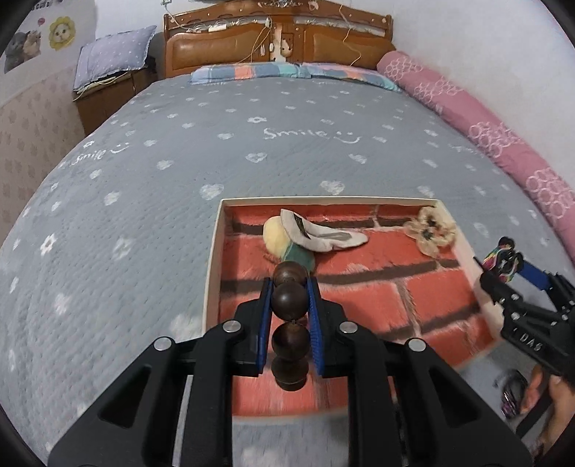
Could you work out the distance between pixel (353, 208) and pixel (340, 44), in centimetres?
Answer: Close to 163.0 cm.
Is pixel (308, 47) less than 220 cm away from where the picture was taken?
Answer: Yes.
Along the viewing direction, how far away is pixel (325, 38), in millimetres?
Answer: Pixel (325, 38) sits about 1163 mm away.
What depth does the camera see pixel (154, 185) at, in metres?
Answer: Approximately 0.343 m.
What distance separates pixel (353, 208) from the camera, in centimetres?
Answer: It's roughly 30.1 cm from the lens.
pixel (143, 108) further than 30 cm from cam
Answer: Yes.
